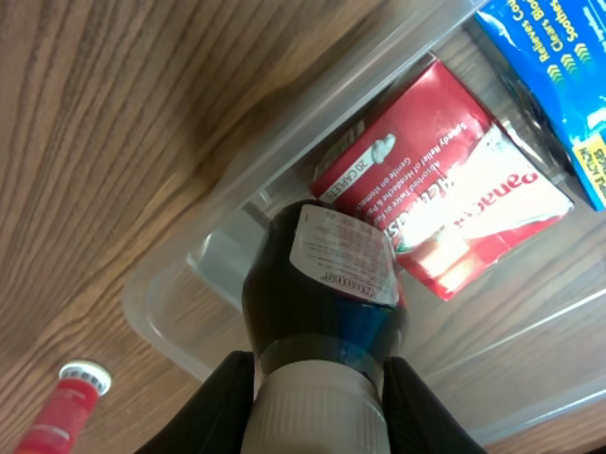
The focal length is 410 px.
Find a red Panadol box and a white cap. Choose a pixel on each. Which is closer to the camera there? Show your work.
Red Panadol box: pixel (432, 177), depth ≈ 16.4 cm
White cap: pixel (317, 414), depth ≈ 7.2 cm
Comparison: 7.2 < 16.4
Closer: white cap
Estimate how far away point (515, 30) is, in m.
0.136
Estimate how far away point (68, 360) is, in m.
0.282
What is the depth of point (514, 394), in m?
0.288
